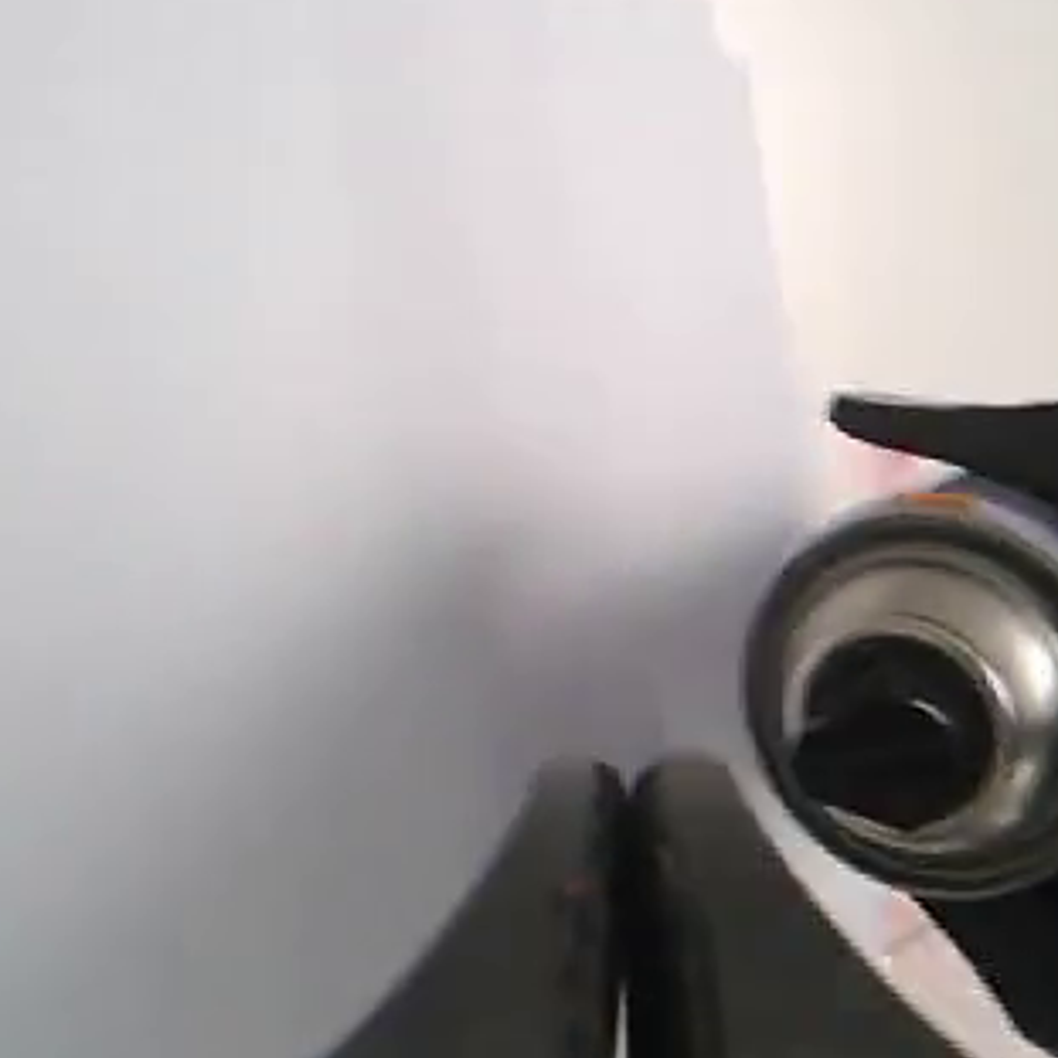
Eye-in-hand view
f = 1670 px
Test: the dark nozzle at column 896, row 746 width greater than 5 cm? No
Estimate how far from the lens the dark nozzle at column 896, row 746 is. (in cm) About 24.0 cm
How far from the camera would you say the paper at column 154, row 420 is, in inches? About 10.2 in
